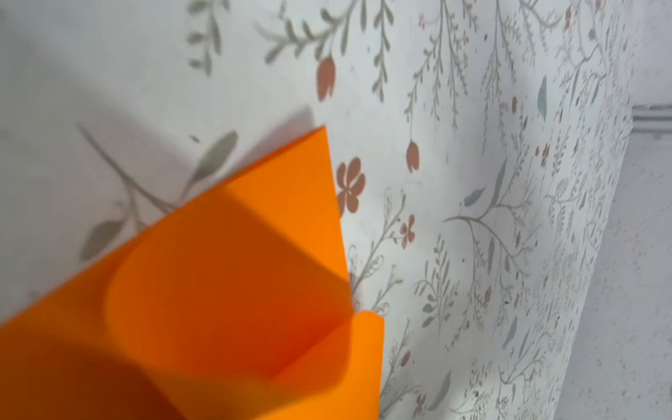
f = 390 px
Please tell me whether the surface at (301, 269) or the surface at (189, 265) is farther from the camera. The surface at (301, 269).
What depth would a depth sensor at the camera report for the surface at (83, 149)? 5.6 centimeters.
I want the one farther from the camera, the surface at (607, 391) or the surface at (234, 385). The surface at (607, 391).
